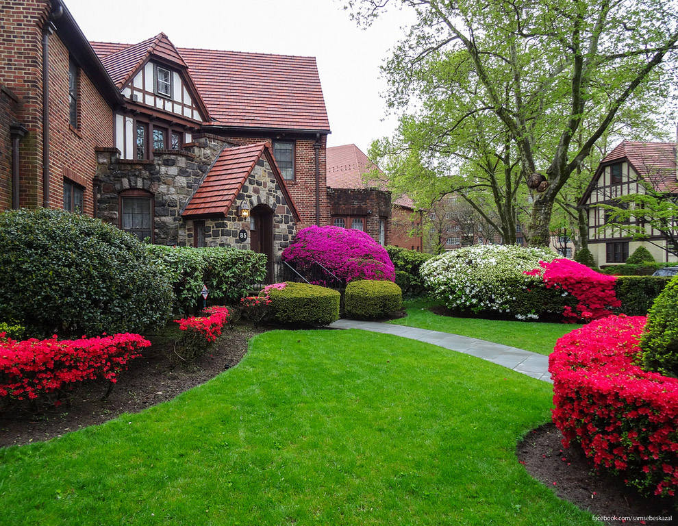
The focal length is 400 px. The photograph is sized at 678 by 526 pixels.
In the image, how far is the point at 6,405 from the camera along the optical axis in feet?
13.4

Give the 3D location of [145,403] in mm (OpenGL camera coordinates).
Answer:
(-2256, -1641, -4629)

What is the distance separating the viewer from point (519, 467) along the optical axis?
342cm

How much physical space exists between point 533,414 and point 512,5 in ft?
42.1

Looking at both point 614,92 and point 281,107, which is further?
point 281,107

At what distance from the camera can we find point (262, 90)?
17.7 metres

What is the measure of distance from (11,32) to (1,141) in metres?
2.33

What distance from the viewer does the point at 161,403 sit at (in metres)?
4.64

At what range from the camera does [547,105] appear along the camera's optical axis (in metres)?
13.3

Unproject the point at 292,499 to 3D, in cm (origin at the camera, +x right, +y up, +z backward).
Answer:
(-36, -182, -305)

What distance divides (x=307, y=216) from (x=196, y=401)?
498 inches

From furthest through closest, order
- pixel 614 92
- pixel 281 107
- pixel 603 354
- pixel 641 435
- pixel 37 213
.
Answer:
pixel 281 107
pixel 614 92
pixel 37 213
pixel 603 354
pixel 641 435

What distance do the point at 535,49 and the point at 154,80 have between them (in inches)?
499

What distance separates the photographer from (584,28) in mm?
11750

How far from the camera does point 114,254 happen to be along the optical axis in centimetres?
525

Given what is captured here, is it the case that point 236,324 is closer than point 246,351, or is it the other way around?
point 246,351

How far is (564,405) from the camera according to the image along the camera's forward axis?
3287 mm

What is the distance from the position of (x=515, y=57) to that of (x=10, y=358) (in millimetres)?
16460

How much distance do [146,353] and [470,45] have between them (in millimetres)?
14148

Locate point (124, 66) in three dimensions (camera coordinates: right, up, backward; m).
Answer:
(-6.74, 6.18, -12.46)

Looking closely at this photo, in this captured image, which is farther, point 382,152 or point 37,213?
point 382,152

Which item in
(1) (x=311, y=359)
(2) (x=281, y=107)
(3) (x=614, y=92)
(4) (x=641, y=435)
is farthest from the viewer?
(2) (x=281, y=107)

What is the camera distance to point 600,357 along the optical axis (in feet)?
12.4
